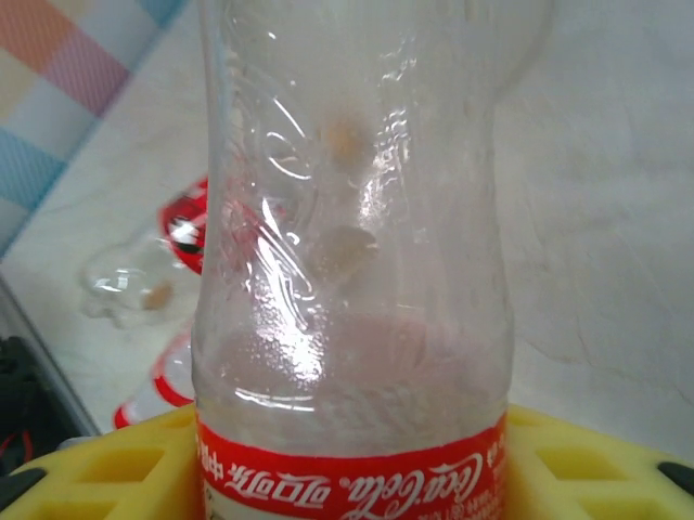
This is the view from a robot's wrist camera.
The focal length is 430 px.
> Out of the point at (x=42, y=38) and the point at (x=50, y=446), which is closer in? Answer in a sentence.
Of the point at (x=42, y=38) and the point at (x=50, y=446), the lower depth value goes to the point at (x=50, y=446).
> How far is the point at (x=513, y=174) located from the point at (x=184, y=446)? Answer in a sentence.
The 3D distance between the point at (x=513, y=174) and the point at (x=184, y=446) comes to 10.4 in.
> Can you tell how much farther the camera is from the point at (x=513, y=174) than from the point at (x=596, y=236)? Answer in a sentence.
The depth of the point at (x=513, y=174) minus the depth of the point at (x=596, y=236) comes out to 1.5 in.
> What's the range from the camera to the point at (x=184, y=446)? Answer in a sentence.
The point at (x=184, y=446) is at a depth of 2.7 in.
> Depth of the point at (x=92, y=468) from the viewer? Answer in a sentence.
From the lens, the point at (x=92, y=468) is about 2.5 in away.
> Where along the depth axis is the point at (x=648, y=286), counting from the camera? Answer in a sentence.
Along the camera's viewing axis, the point at (x=648, y=286) is 8.6 in out.
